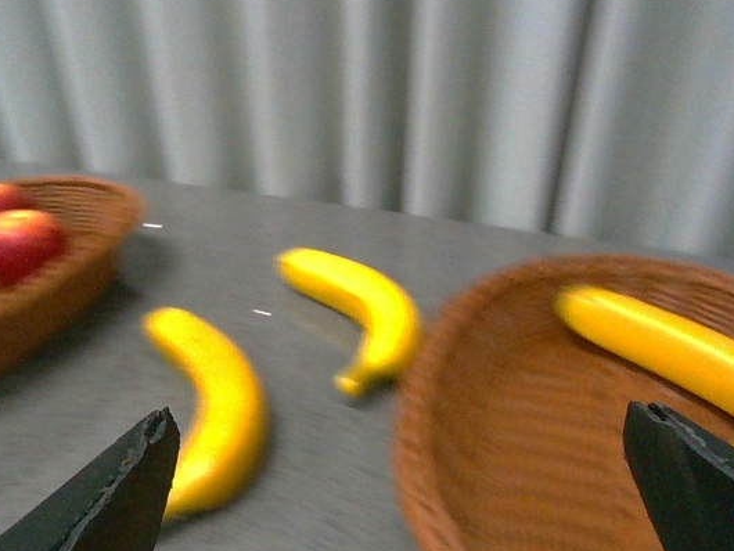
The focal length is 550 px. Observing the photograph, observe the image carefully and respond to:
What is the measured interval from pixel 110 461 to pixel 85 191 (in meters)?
0.509

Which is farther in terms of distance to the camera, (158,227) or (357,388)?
(158,227)

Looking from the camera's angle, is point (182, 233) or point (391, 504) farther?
point (182, 233)

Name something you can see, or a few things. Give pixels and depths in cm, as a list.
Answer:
- banana basket (450, 416): 30.8 cm

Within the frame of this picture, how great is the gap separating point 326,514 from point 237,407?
7.6cm

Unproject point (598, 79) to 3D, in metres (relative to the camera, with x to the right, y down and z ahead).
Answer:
(0.220, -0.186, 0.540)

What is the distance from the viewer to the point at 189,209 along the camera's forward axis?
66.9 centimetres

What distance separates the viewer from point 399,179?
2.246ft

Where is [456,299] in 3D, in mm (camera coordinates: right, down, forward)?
(57, 16, 357)

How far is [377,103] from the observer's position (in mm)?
623

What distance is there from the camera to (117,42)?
66.7 cm

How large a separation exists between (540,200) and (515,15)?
18.8 cm

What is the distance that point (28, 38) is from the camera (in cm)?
70.2

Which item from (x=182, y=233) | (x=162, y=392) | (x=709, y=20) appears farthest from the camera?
(x=182, y=233)

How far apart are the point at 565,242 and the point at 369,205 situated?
0.232m

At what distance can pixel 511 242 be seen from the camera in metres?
0.587

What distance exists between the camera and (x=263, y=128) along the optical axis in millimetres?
652

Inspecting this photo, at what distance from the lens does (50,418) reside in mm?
339
